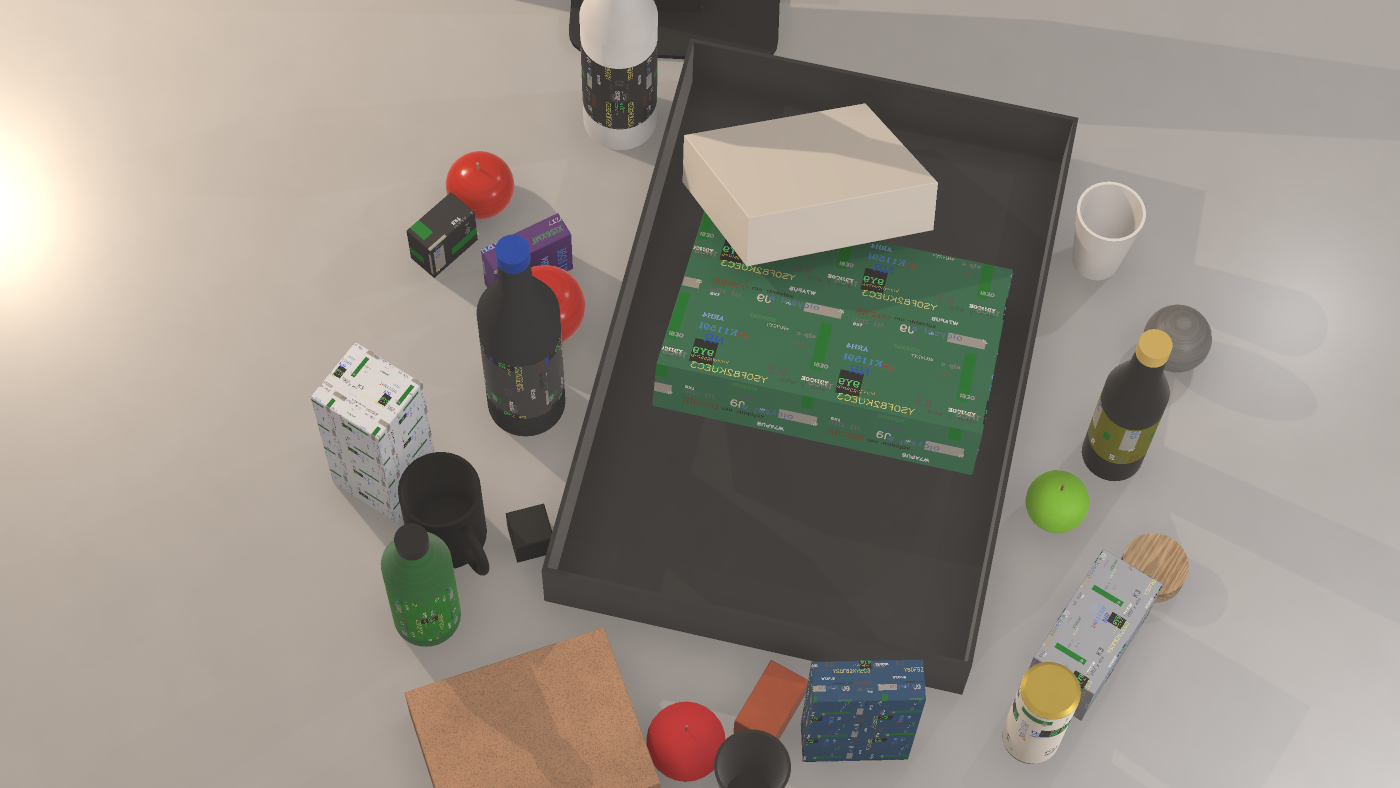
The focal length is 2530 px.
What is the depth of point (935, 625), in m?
2.375
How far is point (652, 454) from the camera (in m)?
2.447
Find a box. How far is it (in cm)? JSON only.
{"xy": [839, 347], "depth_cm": 239.0}
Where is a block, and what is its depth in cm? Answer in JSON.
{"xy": [772, 701], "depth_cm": 230.4}
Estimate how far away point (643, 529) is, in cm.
241.2
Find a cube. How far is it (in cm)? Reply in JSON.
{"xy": [529, 532], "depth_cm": 237.1}
